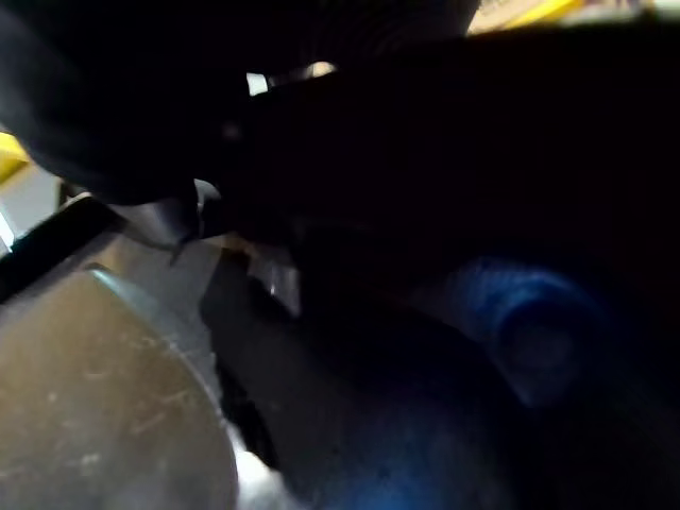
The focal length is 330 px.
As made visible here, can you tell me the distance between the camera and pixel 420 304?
73 millimetres

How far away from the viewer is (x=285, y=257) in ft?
0.27

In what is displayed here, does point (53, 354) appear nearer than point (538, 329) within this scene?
No

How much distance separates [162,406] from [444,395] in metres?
0.06

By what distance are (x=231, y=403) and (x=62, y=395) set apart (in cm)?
4.8

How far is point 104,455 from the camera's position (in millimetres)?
77

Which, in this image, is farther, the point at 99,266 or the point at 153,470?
the point at 99,266

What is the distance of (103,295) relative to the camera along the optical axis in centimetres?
9.4

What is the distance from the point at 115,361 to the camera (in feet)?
0.28

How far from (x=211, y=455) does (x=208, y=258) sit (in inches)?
1.85

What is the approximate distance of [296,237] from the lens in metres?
0.08

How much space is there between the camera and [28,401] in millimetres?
90

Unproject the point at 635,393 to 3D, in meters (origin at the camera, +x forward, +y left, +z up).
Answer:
(0.054, -0.051, -0.020)

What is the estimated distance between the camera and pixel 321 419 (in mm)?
68

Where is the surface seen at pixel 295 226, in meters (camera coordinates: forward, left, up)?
(0.078, 0.006, 0.010)

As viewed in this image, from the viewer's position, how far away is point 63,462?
82 millimetres

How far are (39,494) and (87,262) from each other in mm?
61

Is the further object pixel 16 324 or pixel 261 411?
pixel 16 324

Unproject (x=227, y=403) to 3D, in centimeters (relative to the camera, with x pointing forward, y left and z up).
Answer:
(7.5, 2.1, -3.0)

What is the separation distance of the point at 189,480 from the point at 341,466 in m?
0.03

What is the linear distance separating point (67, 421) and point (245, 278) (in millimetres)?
58
